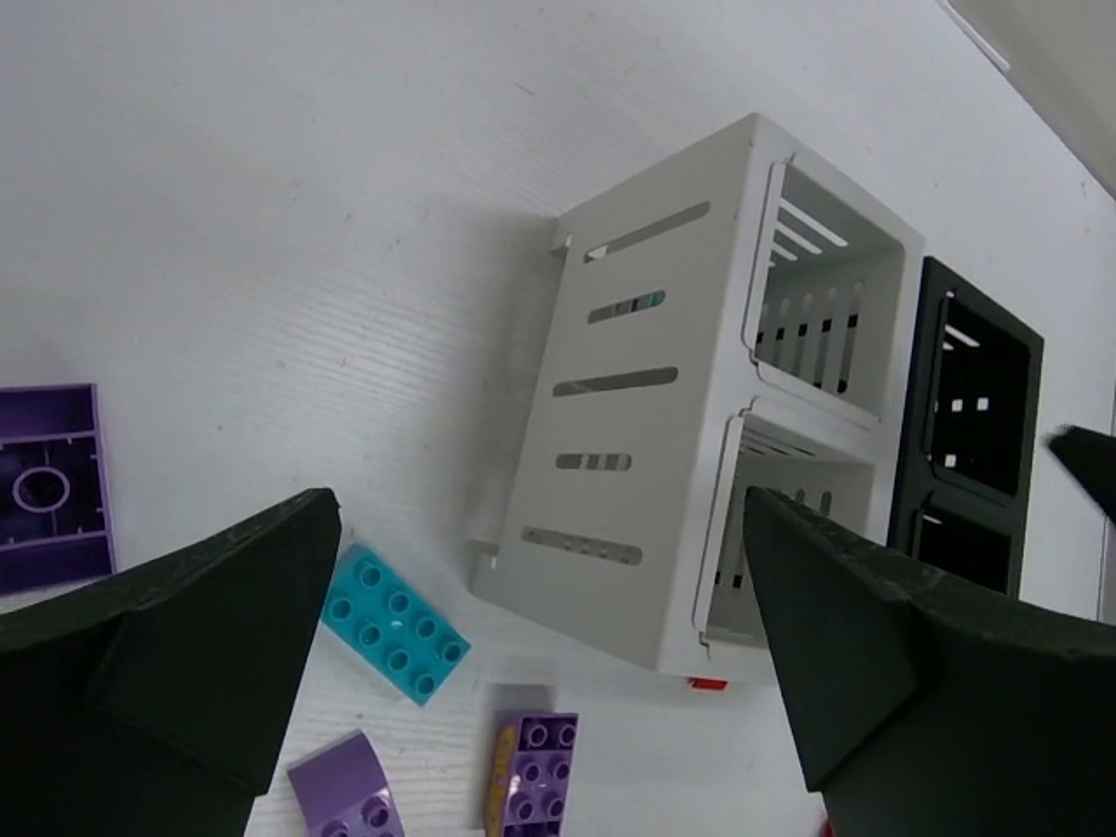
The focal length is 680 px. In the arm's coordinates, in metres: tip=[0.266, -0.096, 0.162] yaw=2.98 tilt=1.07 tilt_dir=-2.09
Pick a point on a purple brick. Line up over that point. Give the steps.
Purple brick: pixel (342, 792)
Going straight down, the gripper lands at: (349, 493)
Offset right in the image ≈ -0.005 m
Offset up in the image ≈ -0.115 m
Image right, in the arm's axes = (cos(yaw), sin(yaw)) = (cos(2.98), sin(2.98)) = (-0.987, 0.161)
Image up, in the arm's axes = (-sin(yaw), cos(yaw)) = (-0.161, -0.987)
Move = offset right · image right + offset up · image up = -0.005 · (-0.987, 0.161) + (-0.115) · (-0.161, -0.987) = (0.023, 0.113) m
Goal = tip + move = (0.266, -0.096) + (0.023, 0.113) = (0.289, 0.017) m
Length of the move = √(0.023² + 0.113²) = 0.115 m
Lined up before moving (within 0.02 m)? 0.115 ≥ 0.02, so no
